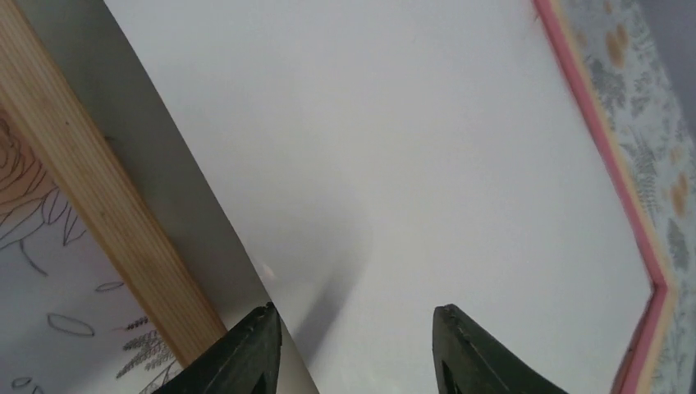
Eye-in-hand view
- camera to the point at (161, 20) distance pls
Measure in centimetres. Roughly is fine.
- 13 centimetres.
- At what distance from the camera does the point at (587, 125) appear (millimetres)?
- 314 millimetres.
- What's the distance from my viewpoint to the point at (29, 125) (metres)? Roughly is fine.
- 0.10 metres.
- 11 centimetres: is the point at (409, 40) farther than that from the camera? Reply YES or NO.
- YES.
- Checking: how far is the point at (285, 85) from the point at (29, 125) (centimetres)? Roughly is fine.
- 9 centimetres.
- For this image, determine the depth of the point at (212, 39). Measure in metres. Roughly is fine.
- 0.14 metres.
